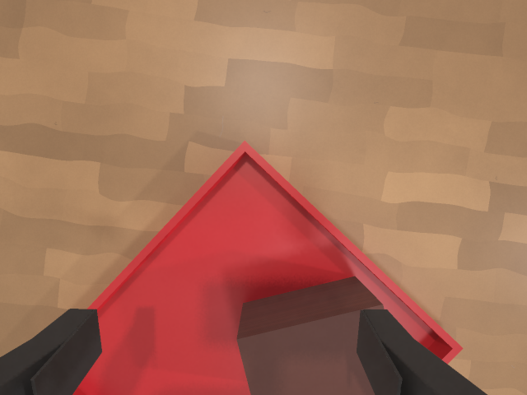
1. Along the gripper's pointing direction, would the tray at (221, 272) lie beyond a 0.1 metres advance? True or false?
False
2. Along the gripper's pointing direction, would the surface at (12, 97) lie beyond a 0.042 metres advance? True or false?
True
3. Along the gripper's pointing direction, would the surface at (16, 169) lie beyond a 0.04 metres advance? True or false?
True
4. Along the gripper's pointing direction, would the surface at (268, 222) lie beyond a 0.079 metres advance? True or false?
False
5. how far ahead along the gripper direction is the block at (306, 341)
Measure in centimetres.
Approximately 1.6 centimetres
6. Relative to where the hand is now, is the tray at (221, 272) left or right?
Left
